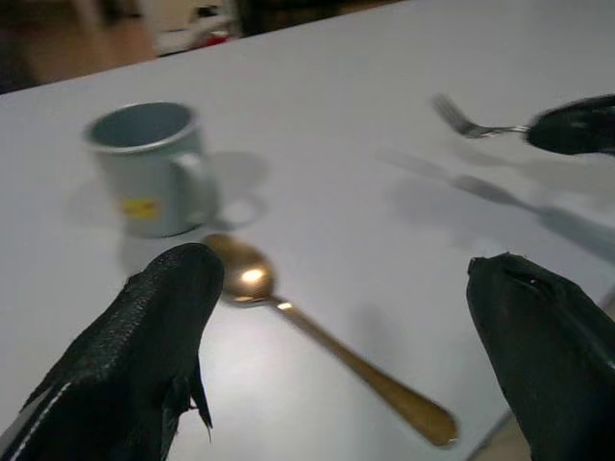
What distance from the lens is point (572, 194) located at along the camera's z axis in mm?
330

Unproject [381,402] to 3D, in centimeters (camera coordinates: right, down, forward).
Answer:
(3.5, 8.9, 20.3)

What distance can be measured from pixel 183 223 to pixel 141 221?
1.16 inches

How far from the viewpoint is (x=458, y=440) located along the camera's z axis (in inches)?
7.41

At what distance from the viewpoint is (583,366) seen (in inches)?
2.49

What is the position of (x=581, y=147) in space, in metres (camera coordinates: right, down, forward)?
(0.177, -0.055, 0.260)

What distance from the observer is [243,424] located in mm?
196

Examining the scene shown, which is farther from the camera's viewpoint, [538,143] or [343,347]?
[538,143]

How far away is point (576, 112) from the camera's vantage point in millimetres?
256

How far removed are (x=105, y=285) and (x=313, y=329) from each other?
5.88 inches

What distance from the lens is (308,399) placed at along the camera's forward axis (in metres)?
0.206

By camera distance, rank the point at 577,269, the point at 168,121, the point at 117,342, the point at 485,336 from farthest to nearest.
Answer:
1. the point at 168,121
2. the point at 577,269
3. the point at 485,336
4. the point at 117,342

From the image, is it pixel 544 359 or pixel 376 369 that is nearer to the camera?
pixel 544 359

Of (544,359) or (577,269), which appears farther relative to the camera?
(577,269)

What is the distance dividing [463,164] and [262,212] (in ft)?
0.635

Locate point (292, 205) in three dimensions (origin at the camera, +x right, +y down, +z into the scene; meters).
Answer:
(-0.018, -0.022, 0.331)

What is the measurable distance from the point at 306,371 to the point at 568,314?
16.9 cm

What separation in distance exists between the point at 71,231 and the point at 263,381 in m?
0.212

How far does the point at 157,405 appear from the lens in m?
0.067

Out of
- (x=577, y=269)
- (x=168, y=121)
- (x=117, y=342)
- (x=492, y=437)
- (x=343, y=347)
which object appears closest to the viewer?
(x=117, y=342)

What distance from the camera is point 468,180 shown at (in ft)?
1.148

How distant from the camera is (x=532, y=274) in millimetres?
79

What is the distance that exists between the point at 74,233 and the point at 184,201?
10.6 centimetres
